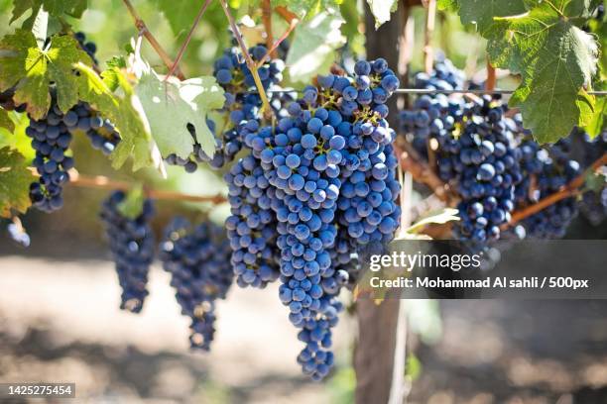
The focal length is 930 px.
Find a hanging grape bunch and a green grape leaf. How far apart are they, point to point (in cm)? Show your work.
Hanging grape bunch: at (197, 273), depth ≈ 104.7 cm
Green grape leaf: at (121, 118), depth ≈ 76.5 cm
Offset across the image ≈ 15.4 cm
Depth offset = 104.7 − 76.5 = 28.2 cm
Distance = √(offset across the image² + depth offset²) = √(15.4² + 28.2²) = 32.1 cm
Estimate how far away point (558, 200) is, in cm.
99.3
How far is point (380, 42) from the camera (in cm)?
97.4
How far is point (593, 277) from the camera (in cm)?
98.1
